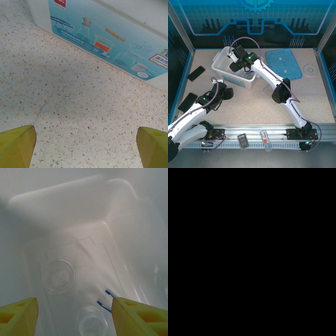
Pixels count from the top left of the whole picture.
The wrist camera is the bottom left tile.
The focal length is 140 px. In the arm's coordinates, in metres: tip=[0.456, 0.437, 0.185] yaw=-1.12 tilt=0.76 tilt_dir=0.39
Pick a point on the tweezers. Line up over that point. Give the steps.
Tweezers: at (101, 305)
Where the gripper would land: (69, 299)
Gap right in the picture ≈ 0.057 m
Gap up in the picture ≈ -0.010 m
Picture right, in the arm's axes = (cos(yaw), sin(yaw)) = (cos(-1.12), sin(-1.12)) = (0.436, -0.900)
Picture up, in the arm's axes = (-sin(yaw), cos(yaw)) = (0.900, 0.436)
Move = gap right × picture right + gap up × picture up = 0.057 × (0.436, -0.900) + (-0.010) × (0.900, 0.436) = (0.016, -0.056) m
New position = tip + move = (0.456, 0.437) + (0.016, -0.056) = (0.472, 0.381) m
Length of the move = √(0.016² + (-0.056)²) = 0.058 m
Lined up to begin with (within 0.02 m)? 0.058 ≥ 0.02, so no
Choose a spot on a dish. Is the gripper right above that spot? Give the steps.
Dish: at (57, 275)
Where the gripper would land: (69, 299)
Gap right in the picture ≈ -0.022 m
Gap up in the picture ≈ 0.043 m
Picture right, in the arm's axes = (cos(yaw), sin(yaw)) = (cos(-1.12), sin(-1.12)) = (0.436, -0.900)
Picture up, in the arm's axes = (-sin(yaw), cos(yaw)) = (0.900, 0.436)
Move = gap right × picture right + gap up × picture up = -0.022 × (0.436, -0.900) + 0.043 × (0.900, 0.436) = (0.029, 0.039) m
New position = tip + move = (0.456, 0.437) + (0.029, 0.039) = (0.485, 0.476) m
Length of the move = √(0.029² + 0.039²) = 0.049 m
Lined up (within 0.02 m)? 0.049 ≥ 0.02, so no
